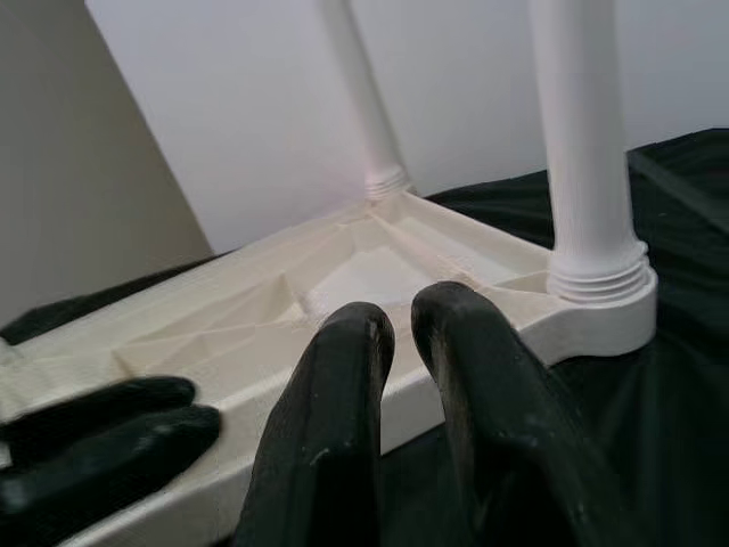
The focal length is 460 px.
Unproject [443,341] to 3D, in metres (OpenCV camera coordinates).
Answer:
(0.013, 0.012, 0.076)

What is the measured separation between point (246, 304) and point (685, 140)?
0.430 metres

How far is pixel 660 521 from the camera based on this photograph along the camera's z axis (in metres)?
0.147

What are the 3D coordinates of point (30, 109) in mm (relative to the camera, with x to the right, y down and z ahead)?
(-608, -285, 838)

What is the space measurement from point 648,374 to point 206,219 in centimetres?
51.9

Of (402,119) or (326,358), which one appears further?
(402,119)

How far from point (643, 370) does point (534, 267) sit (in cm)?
9.5

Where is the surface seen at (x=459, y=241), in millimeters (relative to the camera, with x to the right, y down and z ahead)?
(78, -21, 379)

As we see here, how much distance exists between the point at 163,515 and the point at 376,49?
1.446 feet

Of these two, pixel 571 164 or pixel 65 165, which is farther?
pixel 65 165

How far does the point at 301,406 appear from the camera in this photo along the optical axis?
6.4 centimetres

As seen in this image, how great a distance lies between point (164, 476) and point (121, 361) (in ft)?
0.706

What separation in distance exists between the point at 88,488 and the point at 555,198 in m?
0.216

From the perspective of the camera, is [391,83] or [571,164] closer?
[571,164]

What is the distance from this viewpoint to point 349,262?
425mm

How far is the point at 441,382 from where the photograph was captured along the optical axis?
0.259ft

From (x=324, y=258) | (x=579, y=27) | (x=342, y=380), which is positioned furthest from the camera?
(x=324, y=258)

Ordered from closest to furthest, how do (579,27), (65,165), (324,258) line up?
(579,27) → (324,258) → (65,165)

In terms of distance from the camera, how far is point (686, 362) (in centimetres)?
20.8

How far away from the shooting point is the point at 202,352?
0.308 metres

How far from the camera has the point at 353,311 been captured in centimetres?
9.0

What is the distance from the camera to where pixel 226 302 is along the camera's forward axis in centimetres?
36.8

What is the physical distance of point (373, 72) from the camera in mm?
477
